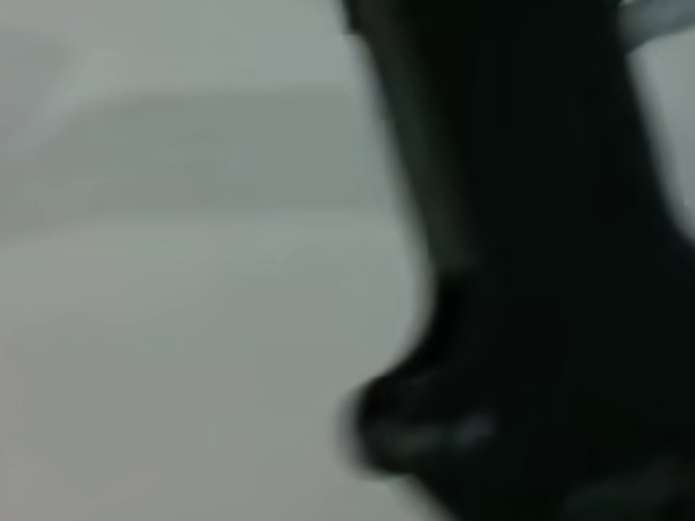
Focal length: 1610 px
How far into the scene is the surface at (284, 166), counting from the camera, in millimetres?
483

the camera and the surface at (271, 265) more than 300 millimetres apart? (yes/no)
Yes.

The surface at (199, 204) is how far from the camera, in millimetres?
471

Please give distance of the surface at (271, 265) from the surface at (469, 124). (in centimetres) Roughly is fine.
18

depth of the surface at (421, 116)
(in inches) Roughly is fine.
11

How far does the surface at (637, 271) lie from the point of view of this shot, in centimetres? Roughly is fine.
28

